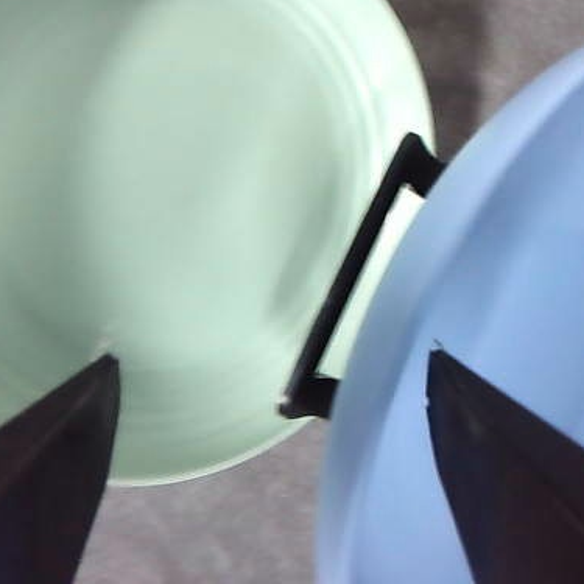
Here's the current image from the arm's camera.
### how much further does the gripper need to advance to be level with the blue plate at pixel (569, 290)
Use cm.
5.6

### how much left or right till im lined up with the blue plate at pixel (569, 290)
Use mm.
right 76

